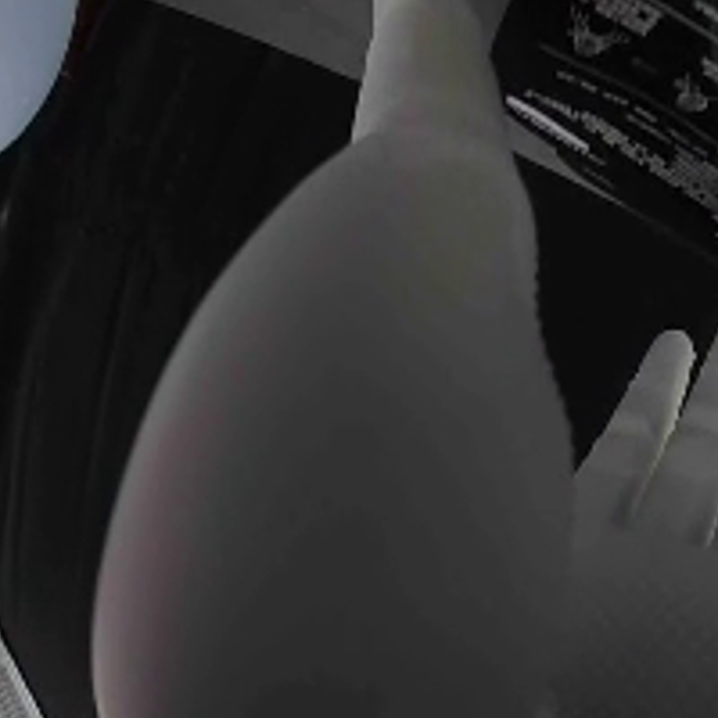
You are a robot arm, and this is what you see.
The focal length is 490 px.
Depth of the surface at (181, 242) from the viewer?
Maybe 0.941 m.
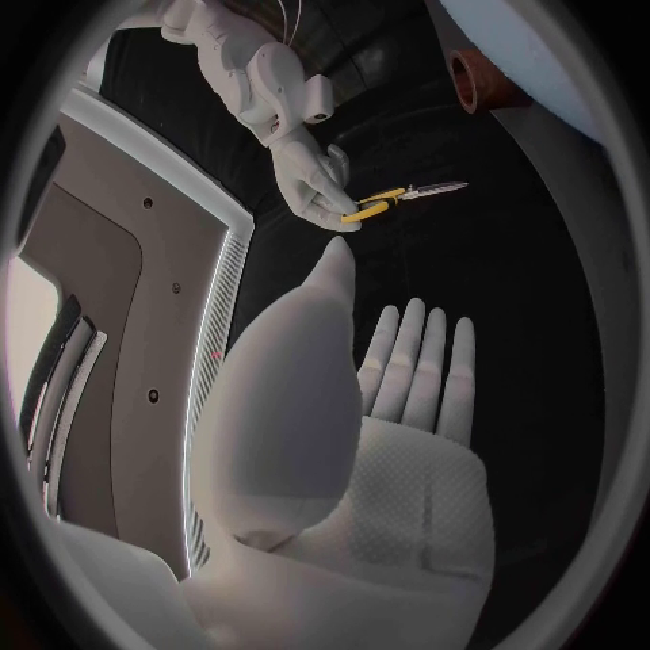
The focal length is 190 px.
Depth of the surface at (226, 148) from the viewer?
Maybe 0.958 m.
